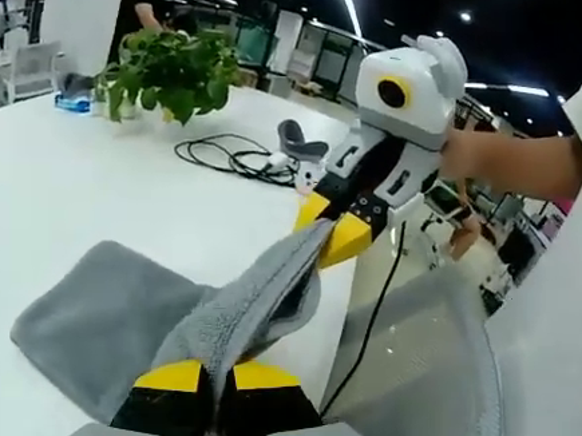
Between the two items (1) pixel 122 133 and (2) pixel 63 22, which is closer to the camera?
(1) pixel 122 133

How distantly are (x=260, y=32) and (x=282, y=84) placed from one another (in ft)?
5.623

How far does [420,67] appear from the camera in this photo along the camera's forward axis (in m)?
0.171

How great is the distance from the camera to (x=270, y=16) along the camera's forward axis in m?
1.582

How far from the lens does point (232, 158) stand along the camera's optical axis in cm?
65.8

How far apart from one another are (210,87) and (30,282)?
554 millimetres

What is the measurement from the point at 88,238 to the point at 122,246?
5.5 cm

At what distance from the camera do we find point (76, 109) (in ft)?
2.096

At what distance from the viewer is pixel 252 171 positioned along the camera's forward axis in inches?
25.09

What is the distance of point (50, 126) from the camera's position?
0.532 meters

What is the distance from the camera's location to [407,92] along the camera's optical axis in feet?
0.586

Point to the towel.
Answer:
(110,313)

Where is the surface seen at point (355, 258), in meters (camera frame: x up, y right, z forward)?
(-0.074, 0.123, 0.523)

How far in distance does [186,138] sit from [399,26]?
19.155 feet

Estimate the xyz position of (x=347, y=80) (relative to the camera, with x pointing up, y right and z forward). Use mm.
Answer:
(3005, 1380, 5728)

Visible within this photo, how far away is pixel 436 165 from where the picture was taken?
0.202 meters

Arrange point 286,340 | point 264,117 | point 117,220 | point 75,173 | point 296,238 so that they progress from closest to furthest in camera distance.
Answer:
point 296,238 < point 286,340 < point 117,220 < point 75,173 < point 264,117

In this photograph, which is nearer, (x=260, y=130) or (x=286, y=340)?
(x=286, y=340)
